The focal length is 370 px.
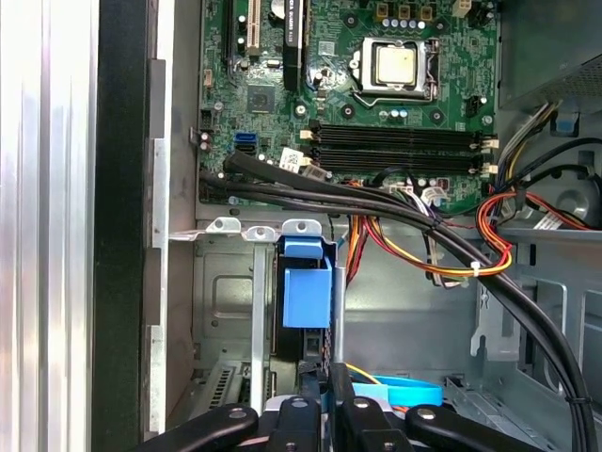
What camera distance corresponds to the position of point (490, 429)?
96 millimetres

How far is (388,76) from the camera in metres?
0.302

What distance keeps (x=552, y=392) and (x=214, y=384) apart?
22.9 centimetres

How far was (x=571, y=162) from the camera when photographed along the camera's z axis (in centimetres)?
32.6

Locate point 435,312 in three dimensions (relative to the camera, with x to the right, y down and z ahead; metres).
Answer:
(0.119, 0.073, 0.331)

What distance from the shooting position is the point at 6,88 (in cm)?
30.8

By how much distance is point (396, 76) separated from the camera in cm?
30.2

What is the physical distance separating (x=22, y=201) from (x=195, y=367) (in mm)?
202

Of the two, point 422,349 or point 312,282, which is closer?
point 312,282

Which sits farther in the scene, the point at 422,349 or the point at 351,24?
the point at 422,349

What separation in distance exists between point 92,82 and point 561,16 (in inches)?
14.20

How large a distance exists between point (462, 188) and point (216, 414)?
27.8cm

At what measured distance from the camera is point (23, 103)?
0.309m

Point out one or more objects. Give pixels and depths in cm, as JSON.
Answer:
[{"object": "disk", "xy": [307, 288], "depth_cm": 16.3}, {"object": "motherboard", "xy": [377, 104], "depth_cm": 30.7}]

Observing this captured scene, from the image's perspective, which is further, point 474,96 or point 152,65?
point 474,96

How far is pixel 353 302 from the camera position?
12.81 inches

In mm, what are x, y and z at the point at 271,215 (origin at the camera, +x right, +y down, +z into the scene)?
(-25, -13, 311)

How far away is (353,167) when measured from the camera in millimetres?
298
